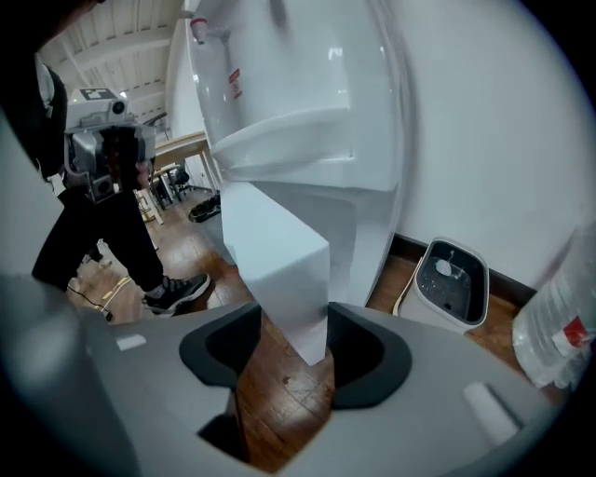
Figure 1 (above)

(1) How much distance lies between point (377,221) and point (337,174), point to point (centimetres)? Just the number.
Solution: 7.0
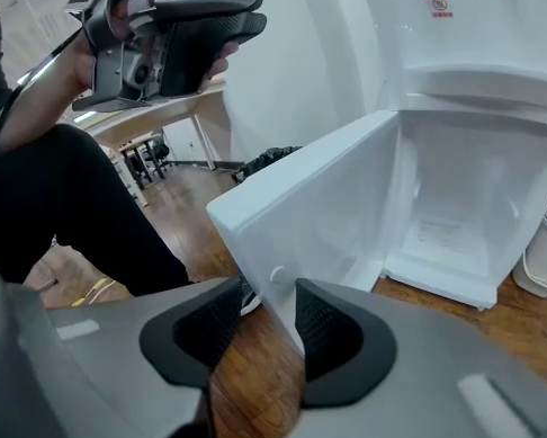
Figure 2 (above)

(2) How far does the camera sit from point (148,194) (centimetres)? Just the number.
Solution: 185.4
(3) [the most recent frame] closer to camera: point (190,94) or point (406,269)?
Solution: point (190,94)
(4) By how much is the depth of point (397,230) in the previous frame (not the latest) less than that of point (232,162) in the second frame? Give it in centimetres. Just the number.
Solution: 111.6
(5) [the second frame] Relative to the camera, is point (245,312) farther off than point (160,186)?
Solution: No
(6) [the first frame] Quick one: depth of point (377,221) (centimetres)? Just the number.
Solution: 13.4
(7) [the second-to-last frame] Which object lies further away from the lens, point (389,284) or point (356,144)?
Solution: point (389,284)
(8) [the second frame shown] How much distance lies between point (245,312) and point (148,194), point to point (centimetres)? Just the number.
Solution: 216.0
